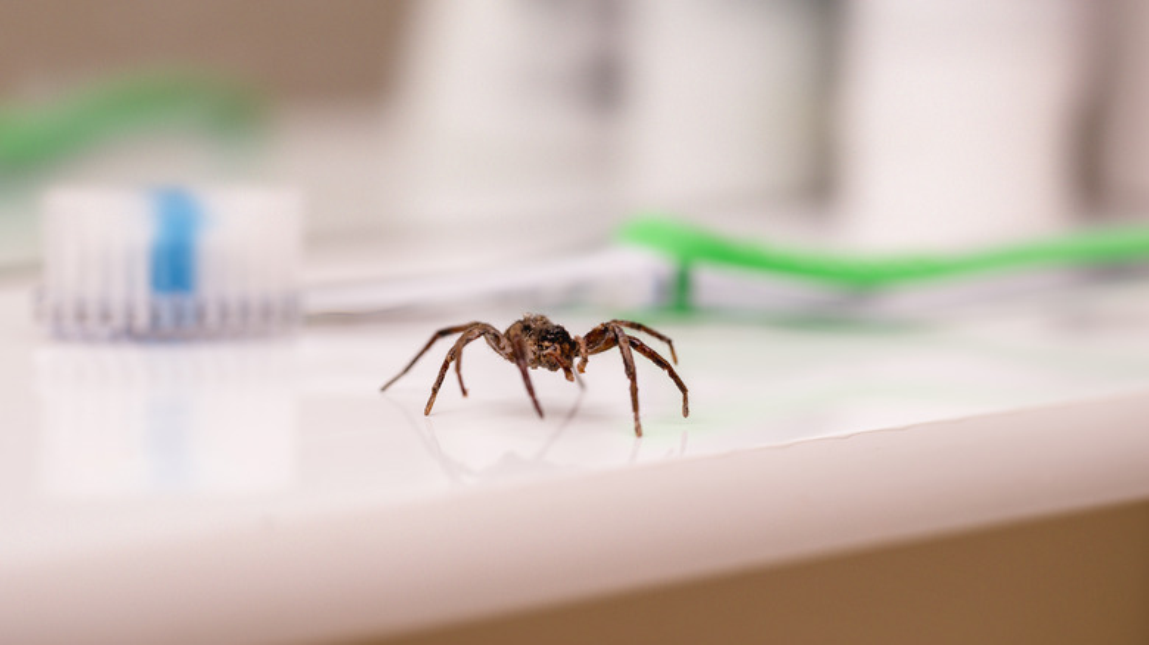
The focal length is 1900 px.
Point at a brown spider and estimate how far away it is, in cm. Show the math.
Position in the image: (551, 352)
Endpoints: (383, 385), (675, 355)
Span in pixels = sqrt((675 - 383)^2 + (385 - 355)^2) = 294 px
Physical span ≈ 2.3 cm
Depth = focal length * physical span / span in pixels = 1900 * 2.3 / 294 = 14.9 cm
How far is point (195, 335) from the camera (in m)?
0.19
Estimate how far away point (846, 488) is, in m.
0.13
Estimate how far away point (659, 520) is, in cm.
11.9
